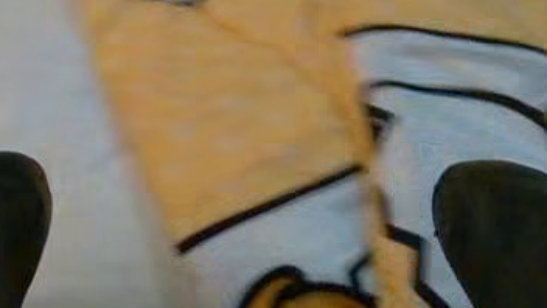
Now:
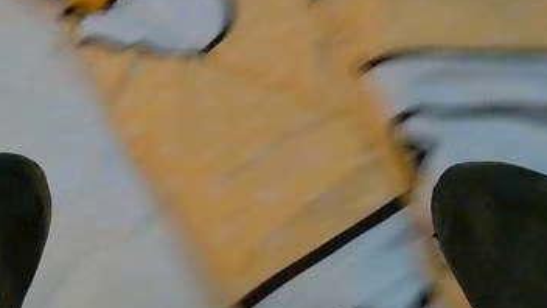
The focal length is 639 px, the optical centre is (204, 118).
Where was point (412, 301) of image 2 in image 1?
[350, 261]
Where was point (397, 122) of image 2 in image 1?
[367, 92]
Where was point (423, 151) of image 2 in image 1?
[386, 122]
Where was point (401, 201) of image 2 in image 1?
[358, 167]
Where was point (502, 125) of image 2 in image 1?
[468, 107]
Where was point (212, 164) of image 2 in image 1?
[180, 108]
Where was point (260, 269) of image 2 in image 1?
[208, 214]
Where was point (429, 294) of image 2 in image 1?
[366, 259]
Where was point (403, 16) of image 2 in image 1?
out of view
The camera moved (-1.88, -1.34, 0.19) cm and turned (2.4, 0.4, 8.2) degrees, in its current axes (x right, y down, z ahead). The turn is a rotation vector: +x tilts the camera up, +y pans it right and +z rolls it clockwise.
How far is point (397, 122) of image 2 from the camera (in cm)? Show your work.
Match in image 1: (367, 92)
Lens distortion: small
Corrected for the turn = (367, 92) rotated by (-2.4, -0.4, -8.2) degrees = (359, 96)
Parallax in x = 359 − 397 = -38 px
Pixels from centre = 359 − 204 = 155 px
Depth = (focal length × move right − pixels from centre × move ahead) ÷ parallax = (639 × (-1.88) − 155 × 0.19) ÷ (-38) = (-1201.32 − 29.45) ÷ (-38) = -1230.77 ÷ (-38) = 32.4 cm
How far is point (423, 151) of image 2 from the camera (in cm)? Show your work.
Match in image 1: (386, 122)
Lens distortion: small
Corrected for the turn = (386, 122) rotated by (-2.4, -0.4, -8.2) degrees = (382, 123)
Parallax in x = 382 − 423 = -41 px
Pixels from centre = 382 − 204 = 178 px
Depth = (focal length × move right − pixels from centre × move ahead) ÷ parallax = (639 × (-1.88) − 178 × 0.19) ÷ (-41) = (-1201.32 − 33.82) ÷ (-41) = -1235.14 ÷ (-41) = 30.1 cm
